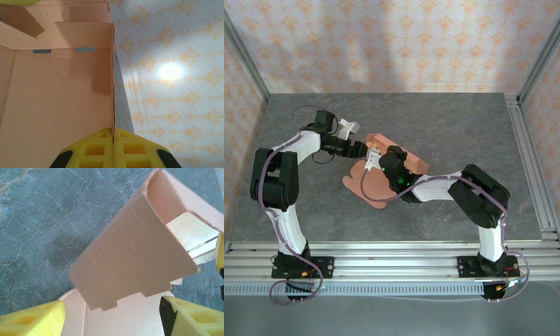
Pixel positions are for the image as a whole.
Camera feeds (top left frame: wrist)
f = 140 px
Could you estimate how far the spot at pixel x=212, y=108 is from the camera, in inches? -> Around 17.6 inches.
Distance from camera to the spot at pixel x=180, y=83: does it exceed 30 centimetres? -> Yes.
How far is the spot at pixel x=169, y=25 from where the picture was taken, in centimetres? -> Around 39.2 centimetres.
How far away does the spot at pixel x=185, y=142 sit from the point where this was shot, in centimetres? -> Around 52.7 centimetres.
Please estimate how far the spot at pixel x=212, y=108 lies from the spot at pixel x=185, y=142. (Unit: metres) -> Around 0.173 metres.
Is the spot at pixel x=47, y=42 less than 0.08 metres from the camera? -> No.
